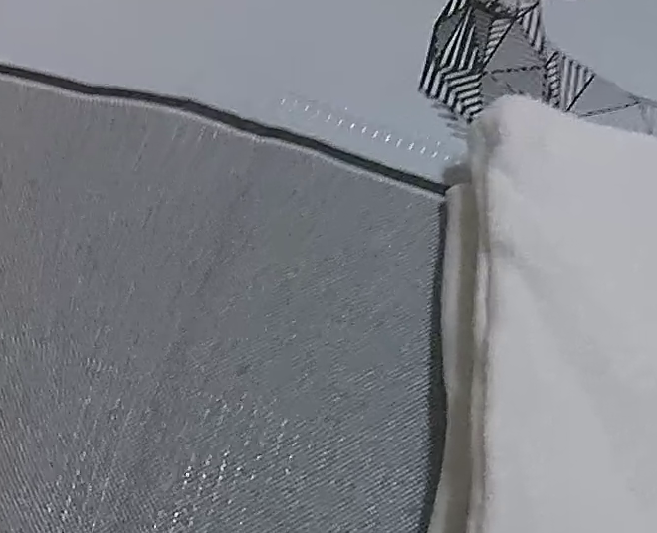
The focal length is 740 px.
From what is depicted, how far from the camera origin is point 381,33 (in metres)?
0.28

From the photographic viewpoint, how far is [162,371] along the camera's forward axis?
0.20m

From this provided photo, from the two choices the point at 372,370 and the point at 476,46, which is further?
the point at 476,46

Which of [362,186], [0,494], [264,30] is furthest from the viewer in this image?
[264,30]

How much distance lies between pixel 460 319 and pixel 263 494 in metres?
0.07

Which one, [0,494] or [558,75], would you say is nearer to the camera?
[0,494]

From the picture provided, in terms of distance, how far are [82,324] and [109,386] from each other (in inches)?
0.81

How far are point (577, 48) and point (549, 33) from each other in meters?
0.01

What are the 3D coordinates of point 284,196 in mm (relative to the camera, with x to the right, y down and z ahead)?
(-14, -22, 231)

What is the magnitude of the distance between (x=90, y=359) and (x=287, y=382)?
56 millimetres

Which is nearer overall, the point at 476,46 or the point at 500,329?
the point at 500,329

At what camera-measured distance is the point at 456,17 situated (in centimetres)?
28.6

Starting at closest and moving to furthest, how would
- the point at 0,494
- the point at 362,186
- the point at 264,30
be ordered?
the point at 0,494 < the point at 362,186 < the point at 264,30

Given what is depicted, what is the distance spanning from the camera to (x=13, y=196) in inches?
8.63

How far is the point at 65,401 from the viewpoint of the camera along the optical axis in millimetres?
190

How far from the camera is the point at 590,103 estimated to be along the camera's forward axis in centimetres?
27.5

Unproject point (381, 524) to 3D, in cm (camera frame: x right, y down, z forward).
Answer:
(1.3, 6.7, 18.4)

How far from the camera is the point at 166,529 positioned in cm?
17.7

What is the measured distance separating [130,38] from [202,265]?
3.92 inches

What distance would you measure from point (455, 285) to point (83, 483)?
0.380 ft

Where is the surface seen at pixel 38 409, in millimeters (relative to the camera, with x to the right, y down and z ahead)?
(-80, 35, 188)

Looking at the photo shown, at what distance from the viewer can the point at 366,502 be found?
187 millimetres

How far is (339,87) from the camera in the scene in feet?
0.84
